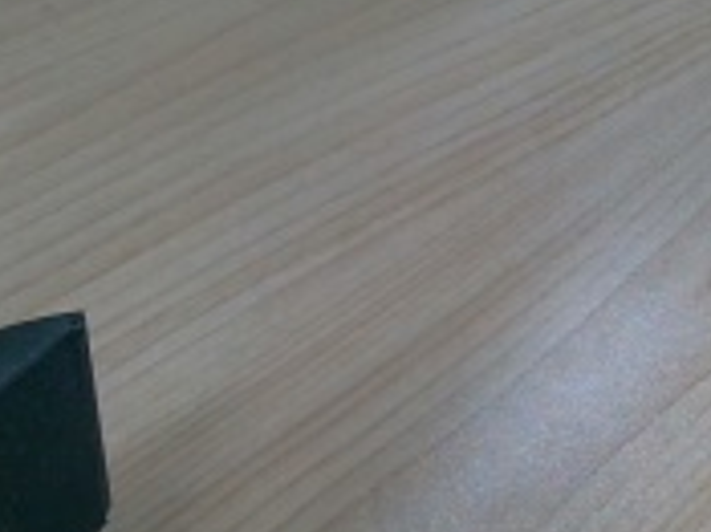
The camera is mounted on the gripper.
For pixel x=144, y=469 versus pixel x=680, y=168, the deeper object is pixel x=680, y=168.
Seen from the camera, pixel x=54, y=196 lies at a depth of 18.8 cm.
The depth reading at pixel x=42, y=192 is 18.9 cm.
